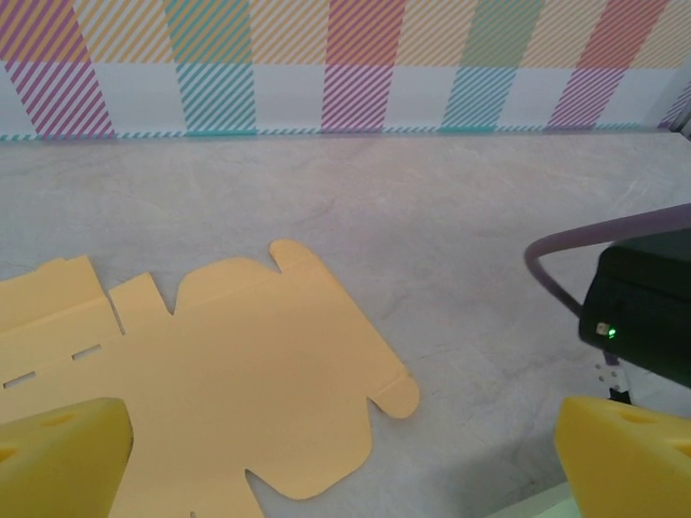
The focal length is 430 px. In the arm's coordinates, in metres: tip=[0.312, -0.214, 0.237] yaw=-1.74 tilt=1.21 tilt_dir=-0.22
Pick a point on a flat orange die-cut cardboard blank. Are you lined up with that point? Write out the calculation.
Flat orange die-cut cardboard blank: pixel (248, 387)
Where the gripper would land if lowered straight down: below the picture
Offset right in the picture ≈ -0.043 m
Offset up in the picture ≈ 0.112 m
Picture right, in the arm's axes = (cos(yaw), sin(yaw)) = (cos(-1.74), sin(-1.74)) = (-0.168, -0.986)
Picture up, in the arm's axes = (-sin(yaw), cos(yaw)) = (0.986, -0.168)
Move = offset right · picture right + offset up · picture up = -0.043 · (-0.168, -0.986) + 0.112 · (0.986, -0.168) = (0.118, 0.024) m
New position = tip + move = (0.312, -0.214) + (0.118, 0.024) = (0.430, -0.190) m
Length of the move = √(0.118² + 0.024²) = 0.120 m
Lined up (within 0.02 m)? 0.120 ≥ 0.02, so no
